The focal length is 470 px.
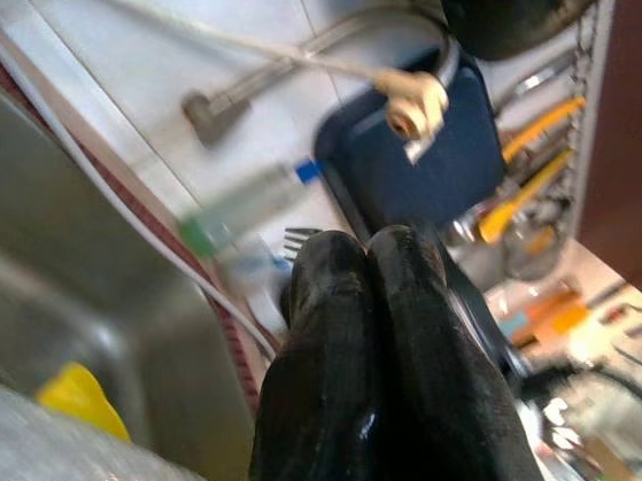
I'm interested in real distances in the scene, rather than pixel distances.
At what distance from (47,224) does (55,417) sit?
0.356 metres

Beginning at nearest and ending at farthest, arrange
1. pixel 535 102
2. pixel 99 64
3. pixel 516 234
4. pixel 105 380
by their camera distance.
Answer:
pixel 99 64 < pixel 105 380 < pixel 535 102 < pixel 516 234

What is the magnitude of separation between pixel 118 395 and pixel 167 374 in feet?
0.184

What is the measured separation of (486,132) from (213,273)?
1.437 ft

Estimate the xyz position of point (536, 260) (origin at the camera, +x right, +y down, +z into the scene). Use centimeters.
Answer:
(49.8, 4.6, 105.5)

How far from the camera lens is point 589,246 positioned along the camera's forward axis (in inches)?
42.27

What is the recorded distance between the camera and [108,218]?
1.558ft

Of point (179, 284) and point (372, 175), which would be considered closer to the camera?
point (179, 284)

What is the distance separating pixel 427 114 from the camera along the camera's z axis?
1.402 feet

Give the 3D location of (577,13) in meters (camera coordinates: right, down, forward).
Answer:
(0.263, -0.234, 0.467)

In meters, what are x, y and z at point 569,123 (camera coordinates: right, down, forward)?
(0.437, -0.206, 0.802)

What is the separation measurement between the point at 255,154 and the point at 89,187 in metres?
0.224

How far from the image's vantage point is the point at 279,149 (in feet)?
2.052

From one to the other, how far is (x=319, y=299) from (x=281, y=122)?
1.823ft

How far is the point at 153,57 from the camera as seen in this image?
483 millimetres

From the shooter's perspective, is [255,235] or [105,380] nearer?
[105,380]

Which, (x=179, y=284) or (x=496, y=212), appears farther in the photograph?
(x=496, y=212)

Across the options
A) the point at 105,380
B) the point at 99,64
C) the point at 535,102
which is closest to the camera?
the point at 99,64

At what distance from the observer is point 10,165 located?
0.404m

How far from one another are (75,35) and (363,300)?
48.6 centimetres

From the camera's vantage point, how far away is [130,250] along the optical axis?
20.05 inches

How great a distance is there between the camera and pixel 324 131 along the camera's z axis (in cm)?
62.0

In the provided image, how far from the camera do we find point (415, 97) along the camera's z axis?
0.421 meters
